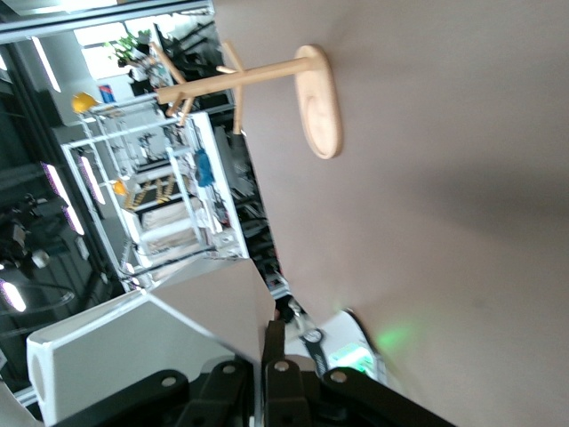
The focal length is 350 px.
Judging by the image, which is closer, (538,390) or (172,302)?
(172,302)

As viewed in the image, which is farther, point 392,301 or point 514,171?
point 392,301

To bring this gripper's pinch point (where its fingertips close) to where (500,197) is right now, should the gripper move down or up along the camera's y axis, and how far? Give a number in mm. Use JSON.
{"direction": "up", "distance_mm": 79}

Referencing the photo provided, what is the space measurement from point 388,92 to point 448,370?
45.1cm

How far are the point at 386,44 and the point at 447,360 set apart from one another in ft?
1.61

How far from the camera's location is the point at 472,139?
1.242ft

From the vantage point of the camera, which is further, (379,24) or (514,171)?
(379,24)

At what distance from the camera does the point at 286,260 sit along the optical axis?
1348 mm

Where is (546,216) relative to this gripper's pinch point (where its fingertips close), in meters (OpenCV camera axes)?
(0.261, -0.058, 0.165)

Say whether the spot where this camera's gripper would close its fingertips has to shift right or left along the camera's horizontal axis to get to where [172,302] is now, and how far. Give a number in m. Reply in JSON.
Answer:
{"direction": "left", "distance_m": 0.039}

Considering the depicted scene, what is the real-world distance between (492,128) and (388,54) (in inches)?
7.23

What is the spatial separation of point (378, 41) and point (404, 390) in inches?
26.91

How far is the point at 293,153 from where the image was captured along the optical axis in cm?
90.9

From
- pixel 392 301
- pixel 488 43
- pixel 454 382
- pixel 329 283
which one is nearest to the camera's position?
pixel 488 43

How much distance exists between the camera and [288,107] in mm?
840

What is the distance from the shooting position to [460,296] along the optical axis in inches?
18.79

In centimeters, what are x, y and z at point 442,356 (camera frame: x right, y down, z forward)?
(25.8, 23.4, 56.5)

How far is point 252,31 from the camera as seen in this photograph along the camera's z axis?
0.91m

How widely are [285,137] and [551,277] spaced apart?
693 millimetres

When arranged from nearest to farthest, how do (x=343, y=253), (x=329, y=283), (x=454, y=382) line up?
(x=454, y=382) < (x=343, y=253) < (x=329, y=283)

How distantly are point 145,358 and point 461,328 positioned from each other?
0.48m

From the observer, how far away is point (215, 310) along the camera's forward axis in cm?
15.0

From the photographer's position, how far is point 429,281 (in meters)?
0.53

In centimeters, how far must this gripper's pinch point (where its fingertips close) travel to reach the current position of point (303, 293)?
112.2

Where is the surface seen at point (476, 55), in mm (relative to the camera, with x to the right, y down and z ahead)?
(191, -161, 344)

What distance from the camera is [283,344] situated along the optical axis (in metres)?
0.14

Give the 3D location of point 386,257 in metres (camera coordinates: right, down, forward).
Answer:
(0.183, 0.079, 0.634)
